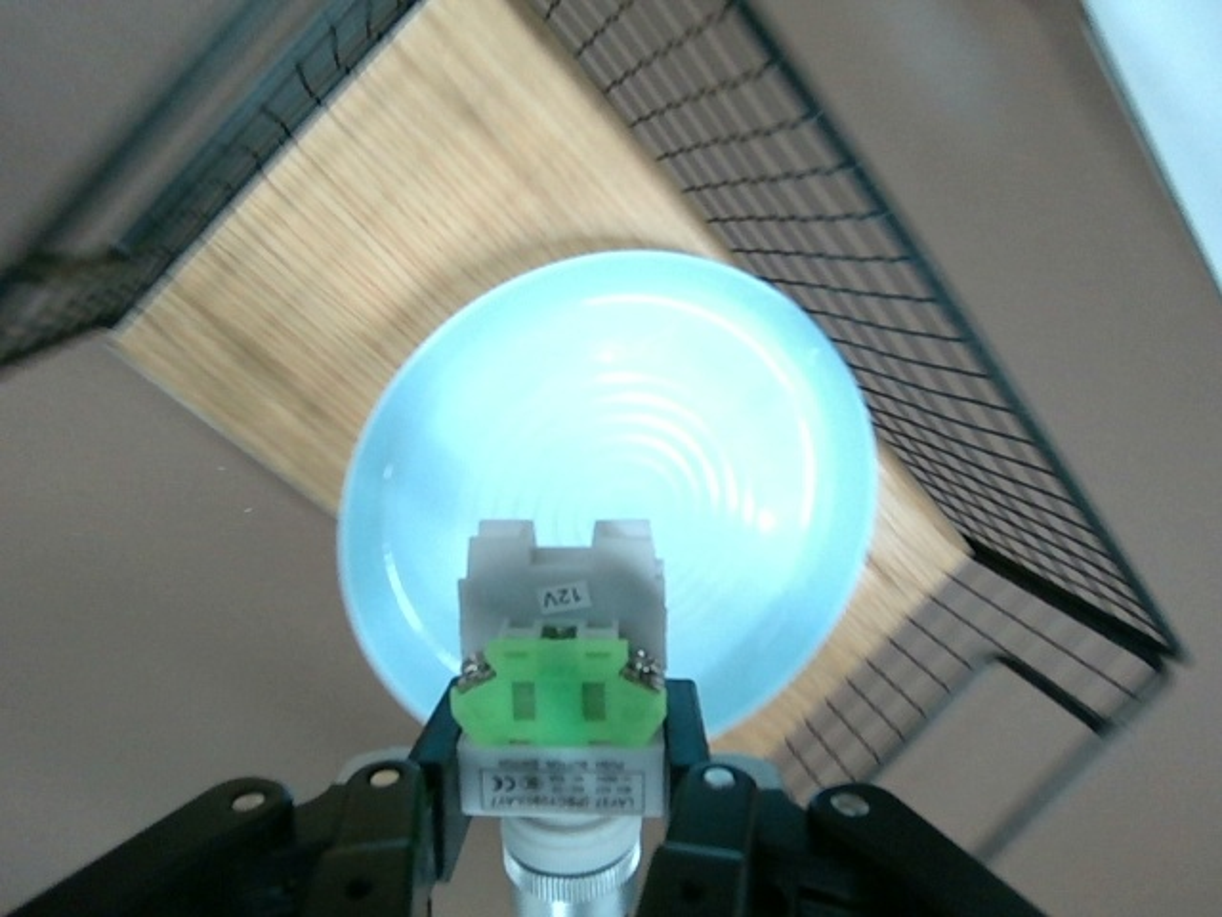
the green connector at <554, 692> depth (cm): 13.0
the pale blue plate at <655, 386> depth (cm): 24.5
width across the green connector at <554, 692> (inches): 0.8
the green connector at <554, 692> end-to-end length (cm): 3.8
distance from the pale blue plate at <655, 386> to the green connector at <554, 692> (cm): 13.4
